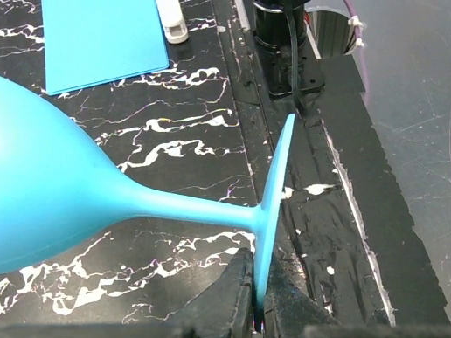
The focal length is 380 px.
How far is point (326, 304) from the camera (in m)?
0.354
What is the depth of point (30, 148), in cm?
11.7
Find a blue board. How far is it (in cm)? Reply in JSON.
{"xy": [104, 38], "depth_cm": 51.2}
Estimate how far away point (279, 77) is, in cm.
46.5
